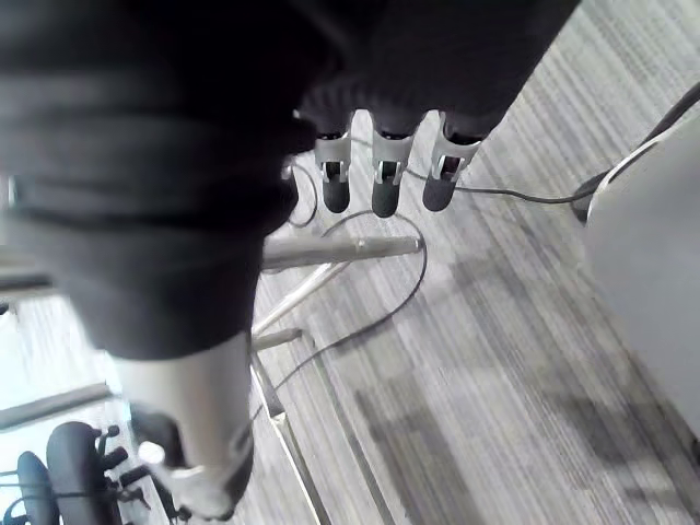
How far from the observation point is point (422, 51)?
0.063 meters

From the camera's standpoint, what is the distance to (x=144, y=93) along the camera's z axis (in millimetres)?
42

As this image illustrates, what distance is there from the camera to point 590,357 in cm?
52.6

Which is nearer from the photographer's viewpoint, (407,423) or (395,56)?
(395,56)

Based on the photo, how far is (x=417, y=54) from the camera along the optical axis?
2.50 inches

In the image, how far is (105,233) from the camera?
53 mm

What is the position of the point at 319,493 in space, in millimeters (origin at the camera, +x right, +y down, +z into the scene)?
(-55, 550, 828)

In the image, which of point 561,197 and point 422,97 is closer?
point 422,97

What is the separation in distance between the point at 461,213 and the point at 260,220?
0.608 metres

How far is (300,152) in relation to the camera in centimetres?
6.3

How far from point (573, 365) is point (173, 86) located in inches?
25.81

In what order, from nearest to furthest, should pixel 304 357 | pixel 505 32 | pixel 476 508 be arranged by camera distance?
pixel 505 32
pixel 476 508
pixel 304 357

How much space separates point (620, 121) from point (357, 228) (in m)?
0.464

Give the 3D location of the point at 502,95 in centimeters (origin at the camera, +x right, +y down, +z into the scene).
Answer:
(3.8, -4.2, 8.0)

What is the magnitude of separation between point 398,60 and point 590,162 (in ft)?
1.933

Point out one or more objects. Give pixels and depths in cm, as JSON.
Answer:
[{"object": "floor", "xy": [492, 361], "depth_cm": 59.9}]

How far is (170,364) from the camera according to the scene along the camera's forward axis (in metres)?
0.084

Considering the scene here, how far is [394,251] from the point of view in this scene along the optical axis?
24.47 inches
